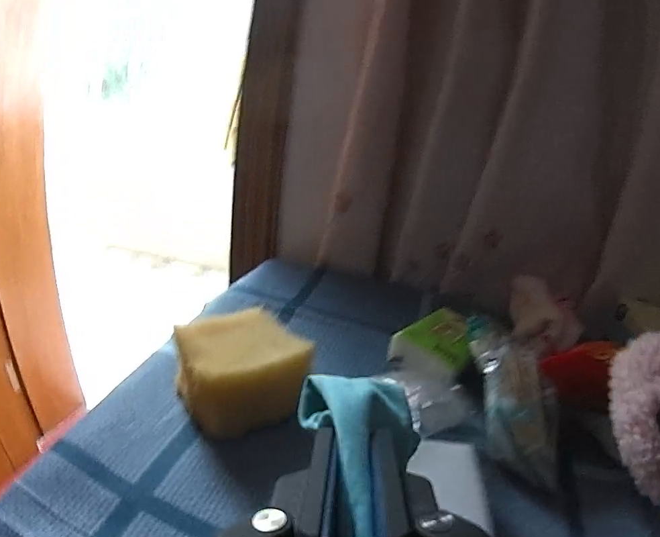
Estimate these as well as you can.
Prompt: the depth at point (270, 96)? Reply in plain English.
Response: Estimated at 0.415 m.

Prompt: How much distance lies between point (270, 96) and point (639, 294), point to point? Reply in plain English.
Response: Roughly 0.439 m.

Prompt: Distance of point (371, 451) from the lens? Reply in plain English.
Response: 0.101 m.

